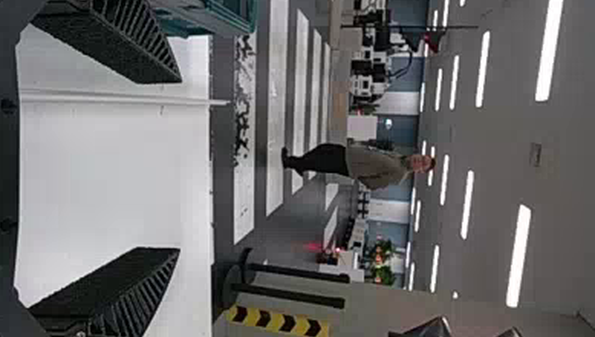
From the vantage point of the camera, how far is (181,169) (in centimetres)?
55.5

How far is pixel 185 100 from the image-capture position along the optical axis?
0.525 meters

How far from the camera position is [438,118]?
9687mm

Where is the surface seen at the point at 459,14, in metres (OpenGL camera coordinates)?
(3.850, 3.663, -7.798)

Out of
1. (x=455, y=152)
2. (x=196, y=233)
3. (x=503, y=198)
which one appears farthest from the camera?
(x=455, y=152)

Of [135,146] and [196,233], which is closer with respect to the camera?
[135,146]

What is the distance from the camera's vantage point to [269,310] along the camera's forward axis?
2.581 m

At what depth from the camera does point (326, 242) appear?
24.651 ft

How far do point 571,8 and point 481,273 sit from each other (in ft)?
11.879

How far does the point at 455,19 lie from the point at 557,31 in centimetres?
576.1

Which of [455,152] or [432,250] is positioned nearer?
[455,152]

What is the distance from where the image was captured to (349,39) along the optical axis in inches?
249.97

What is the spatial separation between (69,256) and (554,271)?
148.03 inches

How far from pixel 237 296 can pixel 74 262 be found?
2.498 meters

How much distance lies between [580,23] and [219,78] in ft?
10.316

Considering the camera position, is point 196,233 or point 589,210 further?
point 589,210

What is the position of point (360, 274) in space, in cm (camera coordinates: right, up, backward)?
(120.8, -205.4, -641.8)

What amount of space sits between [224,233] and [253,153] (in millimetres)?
753

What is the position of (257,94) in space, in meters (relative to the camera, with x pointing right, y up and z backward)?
(-0.343, 0.640, -2.851)

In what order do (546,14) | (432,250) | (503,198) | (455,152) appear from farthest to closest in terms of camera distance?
(432,250), (455,152), (503,198), (546,14)

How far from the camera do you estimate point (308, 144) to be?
193.07 inches

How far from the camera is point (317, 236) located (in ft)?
20.654

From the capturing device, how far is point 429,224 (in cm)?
971.7
